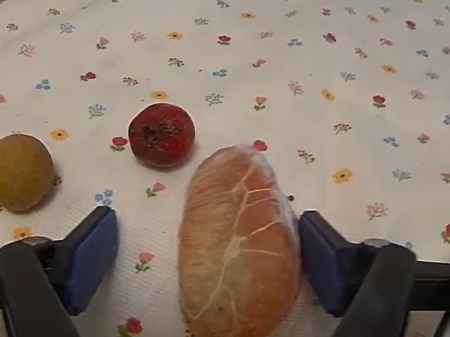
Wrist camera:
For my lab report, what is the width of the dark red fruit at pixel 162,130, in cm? 2.5 cm
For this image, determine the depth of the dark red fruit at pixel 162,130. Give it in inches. 7.0 in
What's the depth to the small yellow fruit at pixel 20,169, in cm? 15.8 cm
